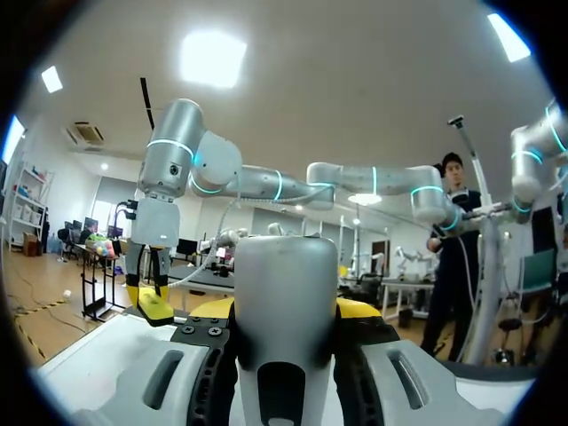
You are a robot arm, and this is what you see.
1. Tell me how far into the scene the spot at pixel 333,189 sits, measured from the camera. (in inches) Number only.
23.7
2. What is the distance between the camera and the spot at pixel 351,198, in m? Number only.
4.350
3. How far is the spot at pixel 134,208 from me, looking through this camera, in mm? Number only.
224
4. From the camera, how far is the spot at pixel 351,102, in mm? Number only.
1704
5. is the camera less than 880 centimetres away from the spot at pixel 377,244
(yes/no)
Yes.
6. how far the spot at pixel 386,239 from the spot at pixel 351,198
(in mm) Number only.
2104
